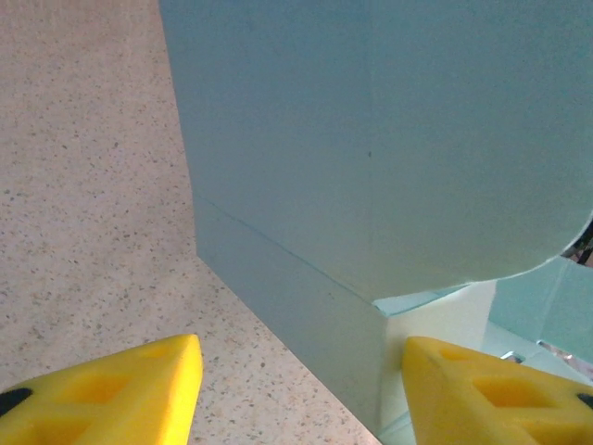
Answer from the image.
**What is the depth value of point (195, 324), in meters?**
0.288 meters

**Could you work out the distance between point (390, 311) and point (195, 324), in meters?**
0.230 meters

**Which has the lower depth value, point (390, 311) or point (72, 310)?**
point (390, 311)

**How far does the camera sit from point (13, 280), in meters?**
0.264 meters

**Compute the depth of point (267, 44) in camera coordinates. Report lengths in meters.**
0.105 meters

**Could you estimate how far point (464, 265) is from the camera, in meters?**
0.074 meters

**Estimate the real-world distance between point (13, 280) and point (267, 44). Report lengths in meters.**
0.273 meters

